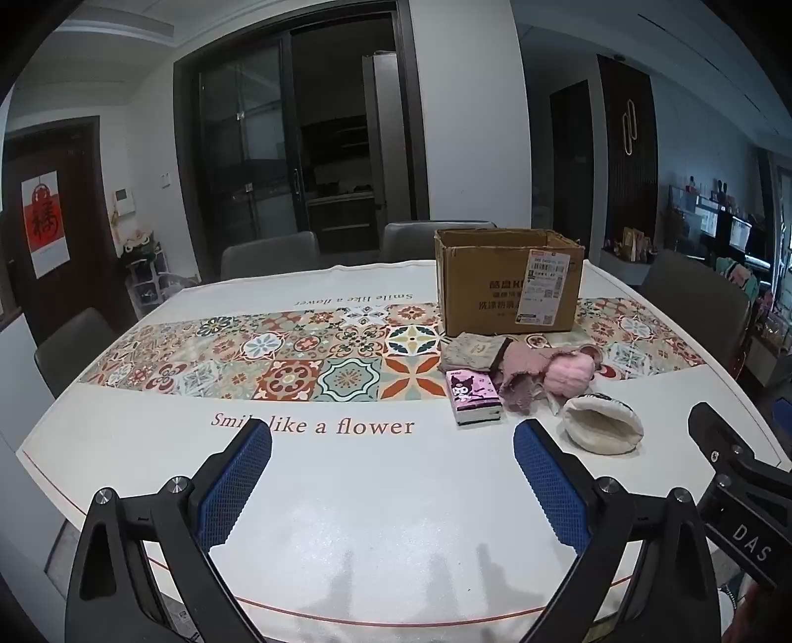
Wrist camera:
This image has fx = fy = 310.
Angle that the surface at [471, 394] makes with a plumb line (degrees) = 89 deg
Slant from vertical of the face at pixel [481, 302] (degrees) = 1 deg
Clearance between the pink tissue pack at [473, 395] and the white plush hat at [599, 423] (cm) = 6.6 cm
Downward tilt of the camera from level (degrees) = 28 deg
